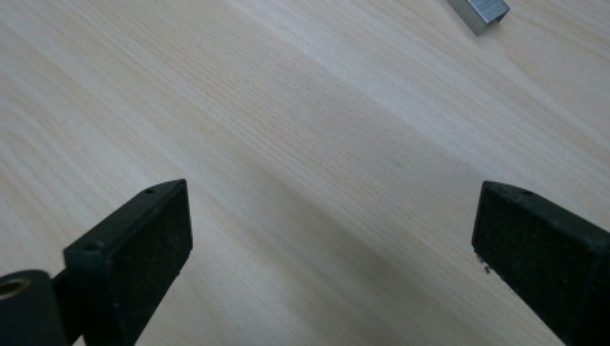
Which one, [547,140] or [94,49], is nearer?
[547,140]

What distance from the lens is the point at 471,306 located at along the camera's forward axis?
0.417 ft

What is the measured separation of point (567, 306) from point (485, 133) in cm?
9.0

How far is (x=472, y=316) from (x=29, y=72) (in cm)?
24.9

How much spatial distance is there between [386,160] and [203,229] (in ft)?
0.292

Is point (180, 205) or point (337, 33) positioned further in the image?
point (337, 33)

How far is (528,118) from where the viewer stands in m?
0.137

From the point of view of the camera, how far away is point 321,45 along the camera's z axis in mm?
153

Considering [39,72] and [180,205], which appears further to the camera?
[39,72]

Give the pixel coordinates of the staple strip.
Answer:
[478,13]

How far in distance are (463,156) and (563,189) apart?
0.042 meters

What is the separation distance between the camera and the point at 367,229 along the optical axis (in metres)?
0.136

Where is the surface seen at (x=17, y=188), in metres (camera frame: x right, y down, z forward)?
(-0.146, 0.008, 0.159)

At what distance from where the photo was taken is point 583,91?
0.447 ft

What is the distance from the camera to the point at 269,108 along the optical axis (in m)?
0.150

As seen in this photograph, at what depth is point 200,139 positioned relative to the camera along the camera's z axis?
0.497ft

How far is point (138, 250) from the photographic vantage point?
65 mm

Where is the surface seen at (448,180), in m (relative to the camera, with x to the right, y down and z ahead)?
(0.063, 0.004, 0.136)
